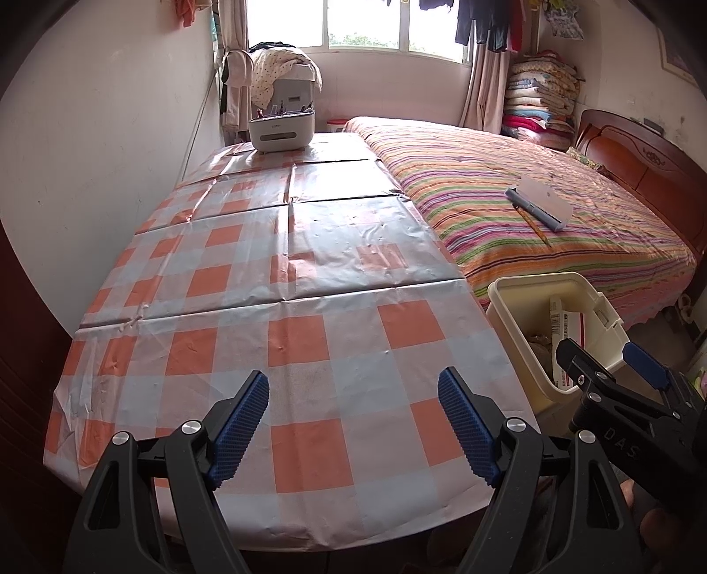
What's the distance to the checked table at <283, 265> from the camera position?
Looks like 0.333 meters.
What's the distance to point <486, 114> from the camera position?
Looks like 2.018 meters.
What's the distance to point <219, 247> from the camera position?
Looks like 0.367 meters.
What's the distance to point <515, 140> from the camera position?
Looks like 1.328 meters.
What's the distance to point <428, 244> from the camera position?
Looks like 0.369 meters.
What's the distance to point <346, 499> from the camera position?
Looks like 0.154 meters.
